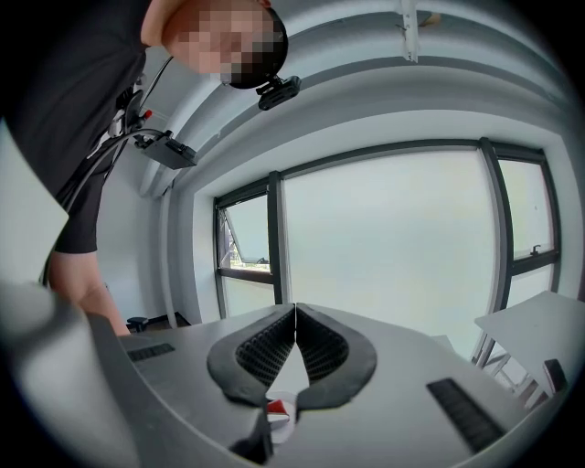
distance from camera to the point at (320, 170)? Reply in plain English. Answer: 981 mm.
What distance is the point at (345, 127) from the camera at? Reply in plain English. Answer: About 600 mm.
Range to the point at (274, 254)? Reply in plain English. Answer: The depth is 1066 mm.
